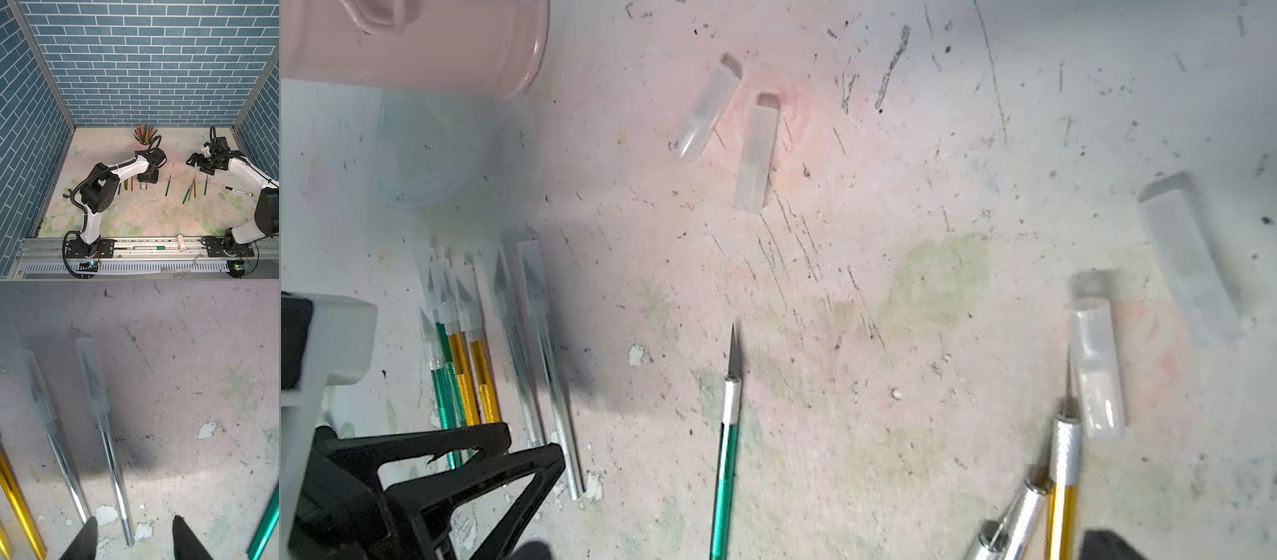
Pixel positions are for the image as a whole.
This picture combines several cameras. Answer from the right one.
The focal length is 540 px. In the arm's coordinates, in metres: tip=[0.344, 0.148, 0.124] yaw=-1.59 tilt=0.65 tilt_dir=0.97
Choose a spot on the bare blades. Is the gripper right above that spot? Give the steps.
Bare blades: pixel (1068, 392)
Where the gripper would land: (982, 369)
Offset right in the picture ≈ 0.028 m
Offset up in the picture ≈ -0.002 m
Picture right, in the arm's axes = (cos(yaw), sin(yaw)) = (cos(-1.59), sin(-1.59)) = (-0.019, -1.000)
Picture up, in the arm's axes = (-sin(yaw), cos(yaw)) = (1.000, -0.019)
Move = offset right × picture right + offset up × picture up = 0.028 × (-0.019, -1.000) + (-0.002) × (1.000, -0.019) = (-0.003, -0.028) m
Goal = tip + move = (0.344, 0.148) + (-0.003, -0.028) = (0.341, 0.120) m
Length of the move = √((-0.003)² + (-0.028)²) = 0.028 m
Lined up (within 0.02 m)? 0.028 ≥ 0.02, so no
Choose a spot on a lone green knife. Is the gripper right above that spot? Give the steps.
Lone green knife: pixel (723, 484)
Where the gripper would land: (982, 369)
Offset right in the picture ≈ -0.116 m
Offset up in the picture ≈ -0.072 m
Picture right, in the arm's axes = (cos(yaw), sin(yaw)) = (cos(-1.59), sin(-1.59)) = (-0.019, -1.000)
Picture up, in the arm's axes = (-sin(yaw), cos(yaw)) = (1.000, -0.019)
Move = offset right × picture right + offset up × picture up = -0.116 × (-0.019, -1.000) + (-0.072) × (1.000, -0.019) = (-0.070, 0.117) m
Goal = tip + move = (0.344, 0.148) + (-0.070, 0.117) = (0.274, 0.265) m
Length of the move = √((-0.070)² + 0.117²) = 0.136 m
Lined up (within 0.02 m)? 0.136 ≥ 0.02, so no
